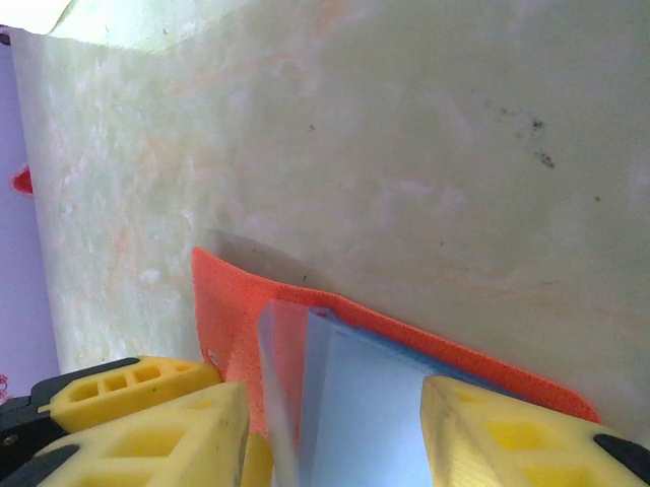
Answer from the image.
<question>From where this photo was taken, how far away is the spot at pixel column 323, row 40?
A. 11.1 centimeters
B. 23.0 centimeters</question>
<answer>A. 11.1 centimeters</answer>
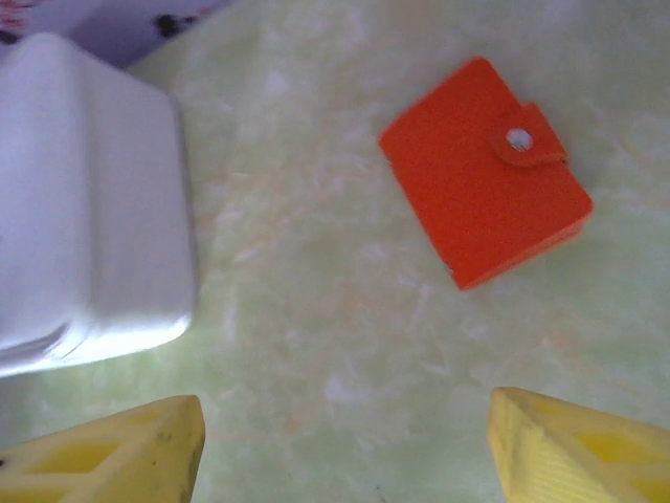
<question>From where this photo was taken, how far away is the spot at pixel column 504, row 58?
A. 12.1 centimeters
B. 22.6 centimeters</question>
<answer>B. 22.6 centimeters</answer>
